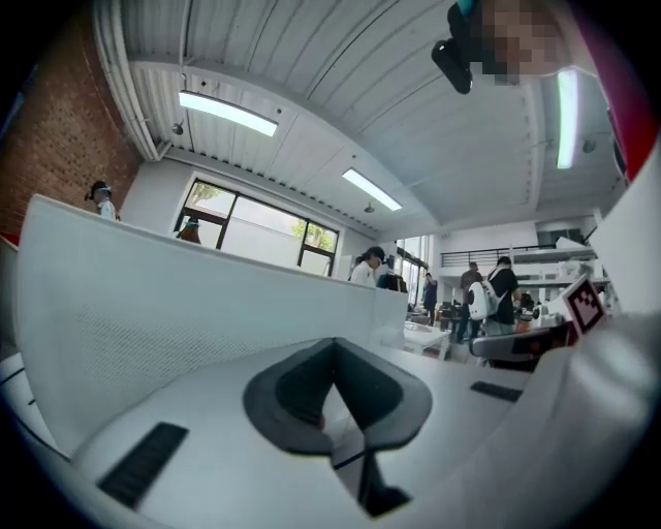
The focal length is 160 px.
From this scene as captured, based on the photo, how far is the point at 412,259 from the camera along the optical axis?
4.351 metres

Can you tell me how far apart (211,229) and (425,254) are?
541.2 cm

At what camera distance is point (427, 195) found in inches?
95.77

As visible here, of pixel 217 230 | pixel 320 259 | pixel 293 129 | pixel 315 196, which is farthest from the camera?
pixel 320 259

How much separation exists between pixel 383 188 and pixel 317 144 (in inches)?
53.67

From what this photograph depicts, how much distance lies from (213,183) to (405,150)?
10.981 ft

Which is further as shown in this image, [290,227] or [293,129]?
[290,227]

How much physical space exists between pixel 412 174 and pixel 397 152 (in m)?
0.495

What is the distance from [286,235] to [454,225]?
3.625 m

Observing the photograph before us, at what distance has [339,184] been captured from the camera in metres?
2.661

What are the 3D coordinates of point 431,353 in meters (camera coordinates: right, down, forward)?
(1.784, 1.622, 2.292)

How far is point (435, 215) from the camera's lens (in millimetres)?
2770

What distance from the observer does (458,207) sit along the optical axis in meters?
2.474

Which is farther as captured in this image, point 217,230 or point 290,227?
point 290,227

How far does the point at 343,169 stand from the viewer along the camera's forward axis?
7.489 ft

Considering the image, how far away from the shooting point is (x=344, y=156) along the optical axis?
78.59 inches

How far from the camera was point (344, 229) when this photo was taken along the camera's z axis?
3.886 meters

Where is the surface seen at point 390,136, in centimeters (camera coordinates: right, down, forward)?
(71.6, -154.1, 151.4)

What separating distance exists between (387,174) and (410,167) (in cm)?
40.5

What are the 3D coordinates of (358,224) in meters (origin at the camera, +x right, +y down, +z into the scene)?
(0.720, -1.039, 4.031)

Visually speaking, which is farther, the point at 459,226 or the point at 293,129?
the point at 459,226

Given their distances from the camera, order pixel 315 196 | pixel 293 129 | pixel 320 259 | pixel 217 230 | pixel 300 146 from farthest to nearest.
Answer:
pixel 320 259 > pixel 315 196 > pixel 217 230 > pixel 300 146 > pixel 293 129

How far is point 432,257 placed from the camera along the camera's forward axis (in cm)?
425.8
